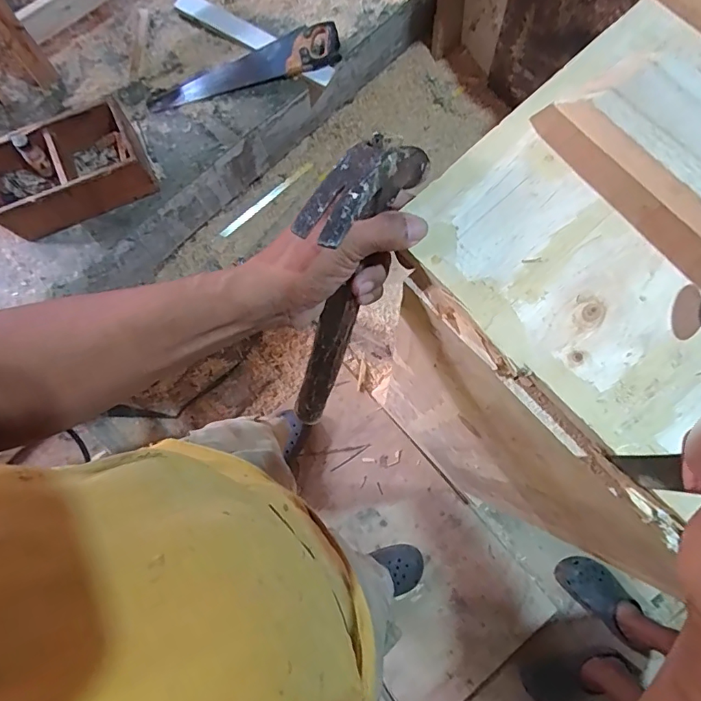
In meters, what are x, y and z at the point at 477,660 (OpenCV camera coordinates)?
(0.324, 0.788, 1.187)

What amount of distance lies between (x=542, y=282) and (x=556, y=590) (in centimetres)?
120.0

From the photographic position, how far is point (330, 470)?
1303 millimetres

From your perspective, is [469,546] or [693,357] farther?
[469,546]

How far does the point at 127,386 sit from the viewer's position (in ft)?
1.045

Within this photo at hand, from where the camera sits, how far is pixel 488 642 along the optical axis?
1192 millimetres

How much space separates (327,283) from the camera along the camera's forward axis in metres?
0.297

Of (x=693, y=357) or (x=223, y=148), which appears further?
(x=223, y=148)

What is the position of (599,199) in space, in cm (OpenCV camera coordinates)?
(16.1, -9.8, 30.1)

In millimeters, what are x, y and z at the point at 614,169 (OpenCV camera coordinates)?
(172, -118, 304)

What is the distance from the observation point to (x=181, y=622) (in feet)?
0.659

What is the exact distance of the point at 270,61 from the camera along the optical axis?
3.790 ft

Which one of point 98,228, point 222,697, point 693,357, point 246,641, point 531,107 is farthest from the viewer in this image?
point 98,228

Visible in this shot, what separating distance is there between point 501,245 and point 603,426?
0.417ft

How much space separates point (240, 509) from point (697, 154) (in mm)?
357

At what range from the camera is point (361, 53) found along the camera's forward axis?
1.275m

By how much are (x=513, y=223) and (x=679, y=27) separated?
0.192 meters

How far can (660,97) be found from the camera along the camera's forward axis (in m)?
0.289

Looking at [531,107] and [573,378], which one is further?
[531,107]

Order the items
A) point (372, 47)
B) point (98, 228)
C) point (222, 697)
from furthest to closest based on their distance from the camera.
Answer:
point (372, 47), point (98, 228), point (222, 697)

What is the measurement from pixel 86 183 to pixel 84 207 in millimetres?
86

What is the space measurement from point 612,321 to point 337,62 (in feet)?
3.809

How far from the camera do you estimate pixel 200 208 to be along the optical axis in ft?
4.019
